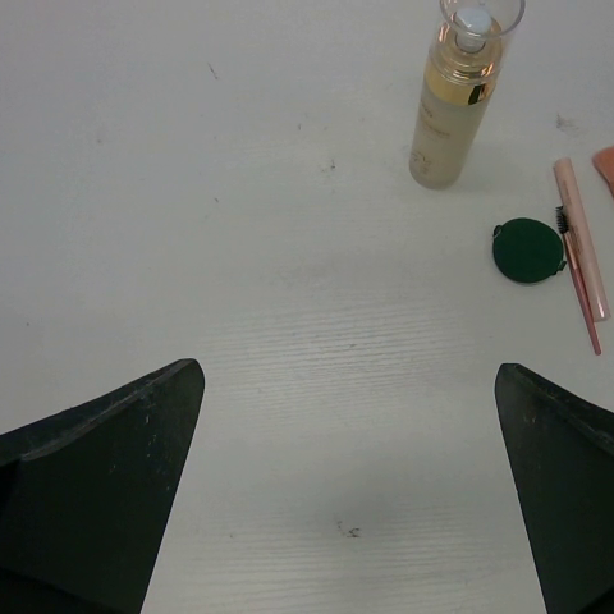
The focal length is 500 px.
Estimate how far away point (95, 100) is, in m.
0.410
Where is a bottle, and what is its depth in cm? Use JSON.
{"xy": [467, 50], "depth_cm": 25.4}
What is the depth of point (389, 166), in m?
0.397
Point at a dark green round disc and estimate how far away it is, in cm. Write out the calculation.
Location: (527, 248)
Endpoints: (493, 250), (563, 250)
Size in pixels = 563 - 493 = 70 px
Real size ≈ 5.3 cm
Distance = focal length * real size / size in pixels = 500 * 5.3 / 70 = 37.9 cm
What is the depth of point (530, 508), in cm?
12.1
